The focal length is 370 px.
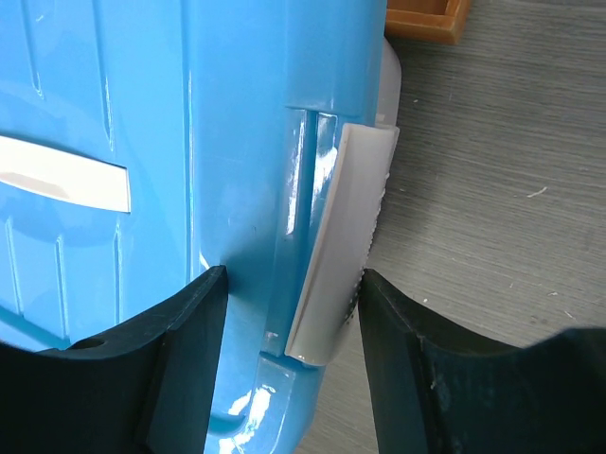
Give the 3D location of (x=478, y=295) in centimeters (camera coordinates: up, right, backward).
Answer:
(-4.8, 13.6, -27.9)

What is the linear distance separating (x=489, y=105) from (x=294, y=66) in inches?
7.47

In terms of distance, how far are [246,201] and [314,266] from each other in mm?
34

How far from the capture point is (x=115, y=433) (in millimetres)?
62

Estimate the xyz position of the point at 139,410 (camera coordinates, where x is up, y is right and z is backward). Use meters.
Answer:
(-0.032, -0.028, -0.066)

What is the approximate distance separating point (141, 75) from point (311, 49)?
7.1 cm

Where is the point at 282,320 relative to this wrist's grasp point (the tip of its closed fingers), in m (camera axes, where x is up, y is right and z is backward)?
(-0.014, -0.003, 0.018)

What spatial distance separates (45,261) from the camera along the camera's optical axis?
0.647 feet

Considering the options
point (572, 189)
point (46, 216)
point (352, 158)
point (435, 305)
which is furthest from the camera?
point (435, 305)

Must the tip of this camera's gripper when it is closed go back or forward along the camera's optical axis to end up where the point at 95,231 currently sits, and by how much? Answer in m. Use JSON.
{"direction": "forward", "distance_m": 0.025}

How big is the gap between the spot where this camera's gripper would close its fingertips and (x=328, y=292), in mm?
30

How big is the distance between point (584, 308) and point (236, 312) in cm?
24.4

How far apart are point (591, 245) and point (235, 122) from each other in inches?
9.64

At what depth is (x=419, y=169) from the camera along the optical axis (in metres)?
0.273

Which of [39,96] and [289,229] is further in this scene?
[39,96]

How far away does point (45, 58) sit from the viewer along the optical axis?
152mm

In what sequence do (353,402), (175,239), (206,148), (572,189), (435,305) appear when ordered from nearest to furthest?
(206,148) < (175,239) < (572,189) < (435,305) < (353,402)

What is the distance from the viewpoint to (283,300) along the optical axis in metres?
0.130

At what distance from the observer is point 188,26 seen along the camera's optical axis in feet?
0.399

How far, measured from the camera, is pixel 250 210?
13.0 cm

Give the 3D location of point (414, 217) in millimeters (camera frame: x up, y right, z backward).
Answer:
(11, 89, -284)

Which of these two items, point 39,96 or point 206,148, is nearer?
point 206,148

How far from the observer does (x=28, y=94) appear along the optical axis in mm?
164

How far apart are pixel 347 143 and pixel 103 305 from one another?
15.2cm

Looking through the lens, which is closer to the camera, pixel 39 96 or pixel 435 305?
pixel 39 96

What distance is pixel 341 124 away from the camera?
10.4 cm

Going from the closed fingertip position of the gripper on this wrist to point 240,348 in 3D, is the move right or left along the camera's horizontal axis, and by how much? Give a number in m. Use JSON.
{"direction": "left", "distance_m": 0.020}
